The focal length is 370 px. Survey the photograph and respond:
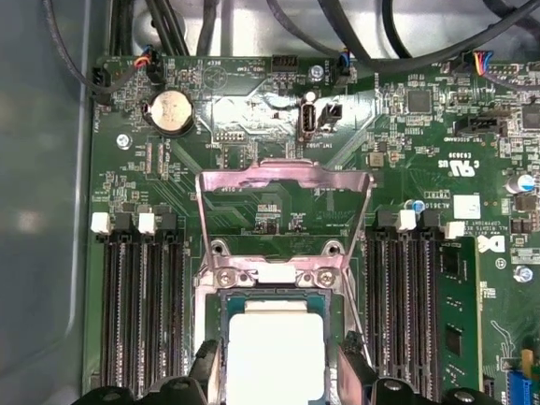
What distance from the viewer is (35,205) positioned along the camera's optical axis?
0.446 feet

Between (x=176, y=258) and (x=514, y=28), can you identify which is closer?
(x=176, y=258)

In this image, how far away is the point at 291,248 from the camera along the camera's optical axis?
0.588 feet

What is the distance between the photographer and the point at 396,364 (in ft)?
0.57

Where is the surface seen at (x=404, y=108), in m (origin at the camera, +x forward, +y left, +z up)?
(0.187, -0.067, 0.047)

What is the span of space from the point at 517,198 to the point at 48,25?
226 millimetres

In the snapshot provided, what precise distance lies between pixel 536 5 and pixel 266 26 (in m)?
0.13

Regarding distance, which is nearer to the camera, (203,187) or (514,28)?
(203,187)

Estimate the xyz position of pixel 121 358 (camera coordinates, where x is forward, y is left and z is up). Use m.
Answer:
(0.170, 0.069, -0.073)

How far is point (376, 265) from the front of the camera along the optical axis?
0.18 metres

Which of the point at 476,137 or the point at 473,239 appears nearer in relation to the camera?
the point at 473,239

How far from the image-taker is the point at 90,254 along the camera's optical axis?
0.563 feet

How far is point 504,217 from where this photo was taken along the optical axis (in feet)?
0.61

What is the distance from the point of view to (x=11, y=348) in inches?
4.85

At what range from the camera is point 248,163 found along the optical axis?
182 mm

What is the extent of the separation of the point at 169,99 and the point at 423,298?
0.502 feet

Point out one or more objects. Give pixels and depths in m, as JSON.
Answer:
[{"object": "cpu", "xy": [276, 355], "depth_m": 0.168}]

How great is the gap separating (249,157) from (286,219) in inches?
1.38
